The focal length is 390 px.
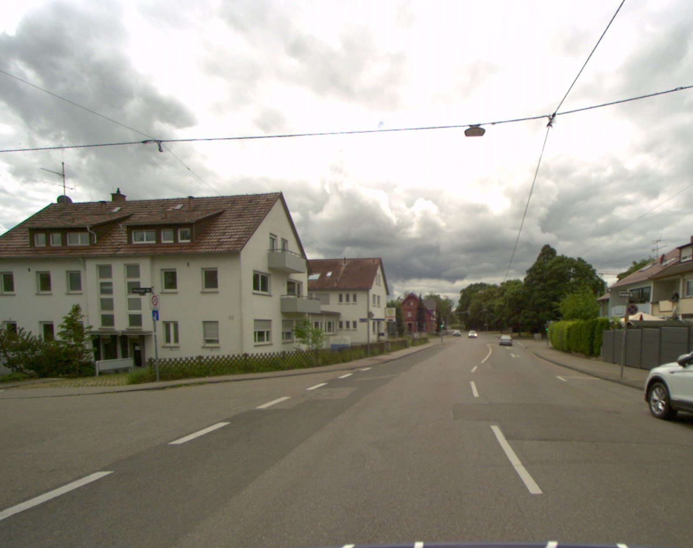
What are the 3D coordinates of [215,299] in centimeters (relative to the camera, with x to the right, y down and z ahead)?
(-711, 161, 2408)

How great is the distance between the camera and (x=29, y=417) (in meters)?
11.1

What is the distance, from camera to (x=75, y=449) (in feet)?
24.0

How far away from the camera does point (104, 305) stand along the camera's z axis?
85.5ft

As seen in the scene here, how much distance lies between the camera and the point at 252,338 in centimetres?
2420

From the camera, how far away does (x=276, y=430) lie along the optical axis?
743cm

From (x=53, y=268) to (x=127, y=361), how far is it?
28.5 ft

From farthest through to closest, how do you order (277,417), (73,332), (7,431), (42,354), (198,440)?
(73,332), (42,354), (7,431), (277,417), (198,440)

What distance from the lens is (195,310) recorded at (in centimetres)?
2440

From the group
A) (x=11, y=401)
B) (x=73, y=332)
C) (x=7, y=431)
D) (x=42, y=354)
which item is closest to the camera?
(x=7, y=431)

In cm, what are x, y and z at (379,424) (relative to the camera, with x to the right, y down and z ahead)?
(64, 290, 730)

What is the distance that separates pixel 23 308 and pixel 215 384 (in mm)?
19093

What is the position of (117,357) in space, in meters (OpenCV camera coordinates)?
(-12.95, 5.04, 25.30)

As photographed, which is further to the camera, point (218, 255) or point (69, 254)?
point (69, 254)

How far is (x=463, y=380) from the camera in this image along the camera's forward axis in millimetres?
11518

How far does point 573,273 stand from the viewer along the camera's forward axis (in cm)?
7158

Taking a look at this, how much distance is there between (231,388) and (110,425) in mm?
5119

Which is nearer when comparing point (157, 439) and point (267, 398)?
point (157, 439)

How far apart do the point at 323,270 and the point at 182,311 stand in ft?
88.6

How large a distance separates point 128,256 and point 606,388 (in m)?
25.3

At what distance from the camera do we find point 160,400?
12.5 m

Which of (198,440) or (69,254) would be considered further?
(69,254)

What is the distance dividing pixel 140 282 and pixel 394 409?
823 inches
